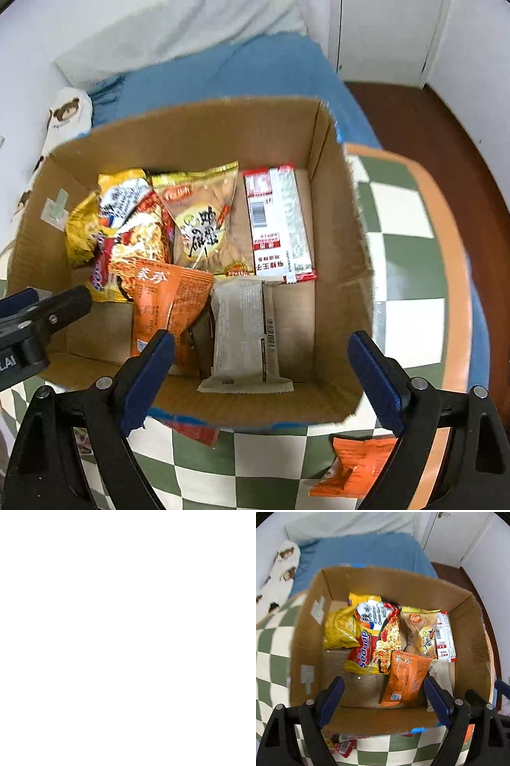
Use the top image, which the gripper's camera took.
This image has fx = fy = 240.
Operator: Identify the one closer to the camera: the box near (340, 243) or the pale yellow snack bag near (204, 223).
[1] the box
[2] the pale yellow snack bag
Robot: [1] the box
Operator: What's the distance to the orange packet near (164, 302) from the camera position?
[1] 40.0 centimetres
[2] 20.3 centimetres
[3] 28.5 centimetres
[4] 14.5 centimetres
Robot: [2] 20.3 centimetres
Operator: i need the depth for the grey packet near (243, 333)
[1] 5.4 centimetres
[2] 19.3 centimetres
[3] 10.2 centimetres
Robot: [2] 19.3 centimetres
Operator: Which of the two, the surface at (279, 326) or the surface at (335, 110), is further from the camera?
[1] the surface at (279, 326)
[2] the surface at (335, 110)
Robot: [2] the surface at (335, 110)
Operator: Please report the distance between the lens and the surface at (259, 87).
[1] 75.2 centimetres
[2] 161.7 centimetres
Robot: [1] 75.2 centimetres
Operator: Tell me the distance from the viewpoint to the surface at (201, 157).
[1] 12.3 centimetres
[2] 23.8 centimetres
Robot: [2] 23.8 centimetres
